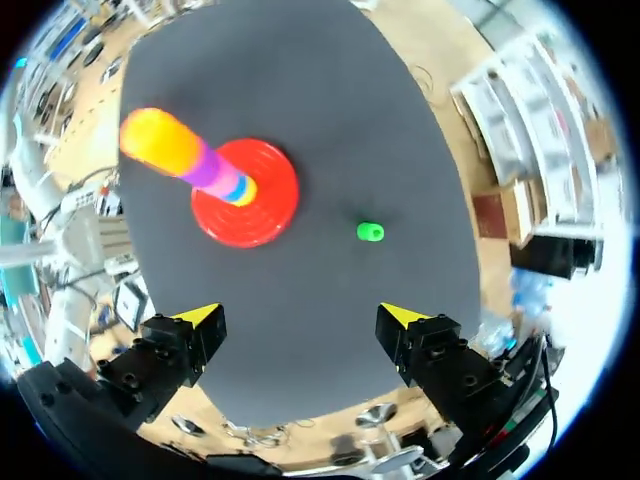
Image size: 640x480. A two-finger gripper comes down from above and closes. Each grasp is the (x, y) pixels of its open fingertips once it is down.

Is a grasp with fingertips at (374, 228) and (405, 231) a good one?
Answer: No

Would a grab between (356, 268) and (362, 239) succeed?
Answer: No

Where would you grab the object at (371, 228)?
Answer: [[366, 246], [370, 216]]

